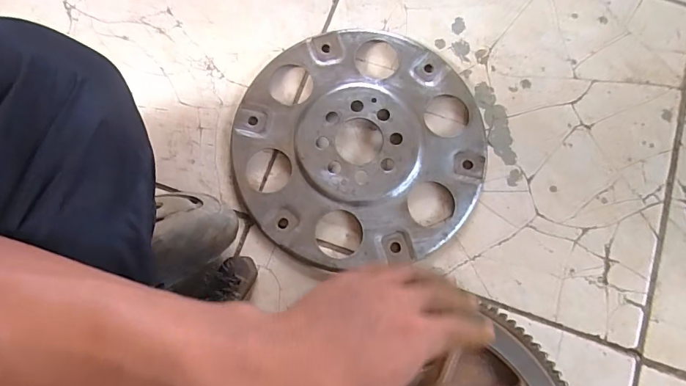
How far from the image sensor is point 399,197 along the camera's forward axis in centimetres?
42.7

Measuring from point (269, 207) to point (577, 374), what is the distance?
1.117ft

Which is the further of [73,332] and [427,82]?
[427,82]

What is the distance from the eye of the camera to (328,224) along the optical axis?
42.9cm

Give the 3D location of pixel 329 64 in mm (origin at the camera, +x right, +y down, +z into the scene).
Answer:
(-15, -142, 462)

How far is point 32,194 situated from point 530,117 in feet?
1.450

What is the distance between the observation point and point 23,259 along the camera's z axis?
0.221m

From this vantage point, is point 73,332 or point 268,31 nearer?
point 73,332

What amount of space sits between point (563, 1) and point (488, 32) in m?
0.094

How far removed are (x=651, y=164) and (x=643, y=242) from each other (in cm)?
8.4

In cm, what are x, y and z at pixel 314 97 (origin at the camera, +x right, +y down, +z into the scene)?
(-3.1, -10.3, 44.9)

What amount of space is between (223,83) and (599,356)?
0.478m

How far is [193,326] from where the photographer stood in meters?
0.219

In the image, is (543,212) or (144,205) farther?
(543,212)

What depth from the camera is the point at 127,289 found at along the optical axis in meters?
0.229

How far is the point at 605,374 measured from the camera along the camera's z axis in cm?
39.8

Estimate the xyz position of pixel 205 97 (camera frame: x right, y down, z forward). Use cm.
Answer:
(-15.3, -10.7, 46.6)

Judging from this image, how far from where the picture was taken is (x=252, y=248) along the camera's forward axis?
42.8 centimetres

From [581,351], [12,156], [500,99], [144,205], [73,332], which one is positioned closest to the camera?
[73,332]

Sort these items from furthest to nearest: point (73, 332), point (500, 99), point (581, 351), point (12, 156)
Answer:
1. point (500, 99)
2. point (581, 351)
3. point (12, 156)
4. point (73, 332)

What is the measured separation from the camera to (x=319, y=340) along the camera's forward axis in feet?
0.744

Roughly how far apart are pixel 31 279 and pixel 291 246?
0.235m

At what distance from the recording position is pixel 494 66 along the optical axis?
461mm
